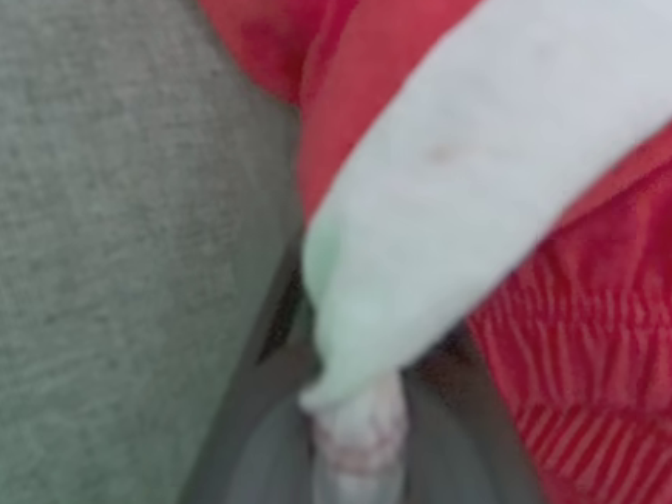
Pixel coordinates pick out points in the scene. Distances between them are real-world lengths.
How far is the point at (268, 229) to the point at (243, 501)? A rough figure will do. 4 centimeters
how far away is the point at (40, 124) from the point at (213, 149)
A rough figure will do. 2 centimeters
From the camera's viewpoint, is the point at (243, 501) closer in than the point at (42, 229)? Return a boolean. true
Is the gap between the camera and the point at (268, 229) smaller than 20 centimeters? Return a boolean. true
In this picture, how far from the camera is the point at (213, 149)? A rough figure will do. 10 centimeters
Distance, the point at (42, 229) to the point at (130, 218)? A rough figure will do. 1 centimeter
is the point at (40, 124) closer than 4 centimeters to the camera
Return a boolean. false
